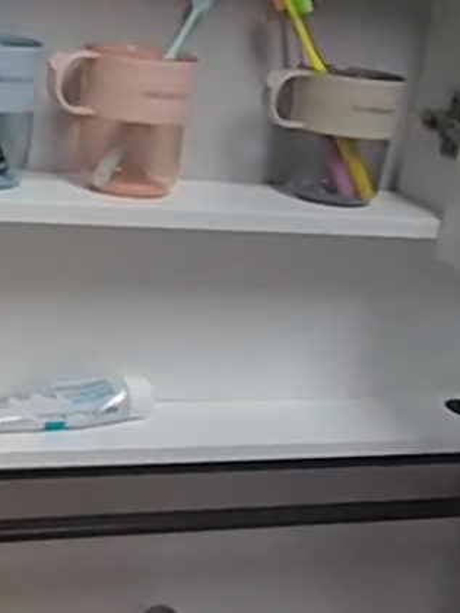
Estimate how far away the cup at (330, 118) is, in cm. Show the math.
Endpoints: (263, 95), (404, 95)
Actual size ~ 11.4 cm
Apparent size = 404 - 263 = 141 px
Focal length ~ 1000 px
Depth = focal length * actual size / apparent size = 1000 * 11.4 / 141 = 80.9 cm
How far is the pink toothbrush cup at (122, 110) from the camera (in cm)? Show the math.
Endpoints: (122, 43), (122, 196)
Actual size ~ 11.4 cm
Apparent size = 196 - 43 = 153 px
Depth = focal length * actual size / apparent size = 1000 * 11.4 / 153 = 74.5 cm
